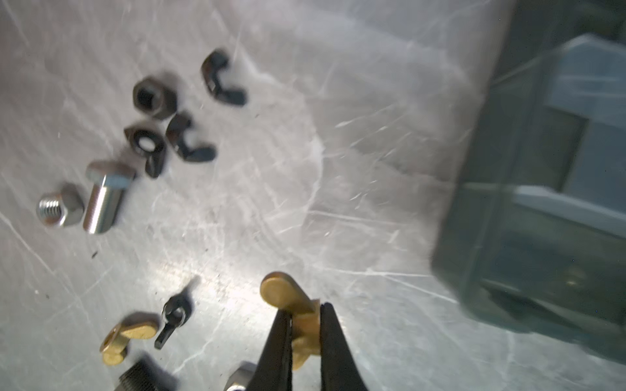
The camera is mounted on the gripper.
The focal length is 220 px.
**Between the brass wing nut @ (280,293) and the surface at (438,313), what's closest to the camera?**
brass wing nut @ (280,293)

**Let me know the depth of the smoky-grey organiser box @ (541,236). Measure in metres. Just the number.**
0.155

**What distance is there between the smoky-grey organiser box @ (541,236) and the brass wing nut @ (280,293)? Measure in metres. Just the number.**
0.190

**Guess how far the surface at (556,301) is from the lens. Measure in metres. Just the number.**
0.159

